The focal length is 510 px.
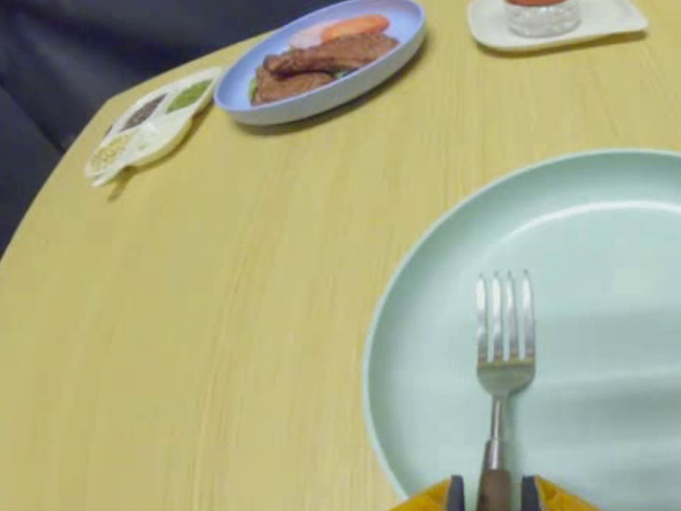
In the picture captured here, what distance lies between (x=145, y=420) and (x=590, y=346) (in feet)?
0.849

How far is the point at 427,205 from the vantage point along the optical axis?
0.288 meters

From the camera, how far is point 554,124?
29.0cm

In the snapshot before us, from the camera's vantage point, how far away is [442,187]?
293 mm

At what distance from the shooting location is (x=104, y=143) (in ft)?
1.811

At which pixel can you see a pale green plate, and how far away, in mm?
[678,351], 167 mm

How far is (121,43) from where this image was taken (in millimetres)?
743

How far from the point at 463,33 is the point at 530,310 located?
33.0 centimetres

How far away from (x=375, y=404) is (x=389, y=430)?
1.3cm

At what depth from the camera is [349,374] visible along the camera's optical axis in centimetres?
23.9

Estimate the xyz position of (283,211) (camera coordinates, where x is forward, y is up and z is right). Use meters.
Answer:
(0.342, 0.033, -0.039)

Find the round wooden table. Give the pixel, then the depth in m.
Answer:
(159, 382), 0.296 m

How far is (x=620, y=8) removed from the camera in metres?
0.341

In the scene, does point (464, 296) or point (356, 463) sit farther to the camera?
point (464, 296)

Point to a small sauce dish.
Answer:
(151, 123)

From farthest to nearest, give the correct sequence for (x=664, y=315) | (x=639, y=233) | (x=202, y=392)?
(x=202, y=392), (x=639, y=233), (x=664, y=315)

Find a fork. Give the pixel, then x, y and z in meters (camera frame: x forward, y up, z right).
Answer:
[500,351], at (0.203, -0.047, 0.066)

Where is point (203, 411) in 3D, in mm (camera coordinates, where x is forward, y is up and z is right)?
(267, -96, -82)

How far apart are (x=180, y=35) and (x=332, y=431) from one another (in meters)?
0.762

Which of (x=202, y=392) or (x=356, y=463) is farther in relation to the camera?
(x=202, y=392)

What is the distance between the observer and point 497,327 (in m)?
0.211
